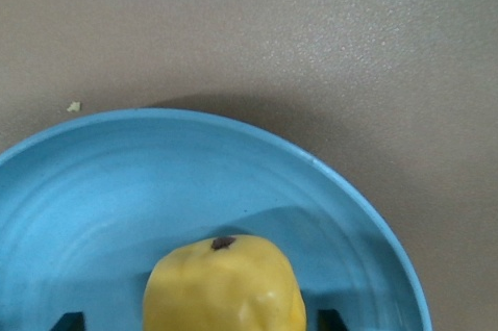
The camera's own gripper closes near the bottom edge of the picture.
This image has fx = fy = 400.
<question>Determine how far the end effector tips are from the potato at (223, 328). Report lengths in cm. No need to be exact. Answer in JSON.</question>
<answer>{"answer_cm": 4}</answer>
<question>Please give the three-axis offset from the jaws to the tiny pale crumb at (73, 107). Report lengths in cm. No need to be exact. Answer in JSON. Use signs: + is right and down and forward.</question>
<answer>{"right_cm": -5, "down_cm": -9, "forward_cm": 1}</answer>
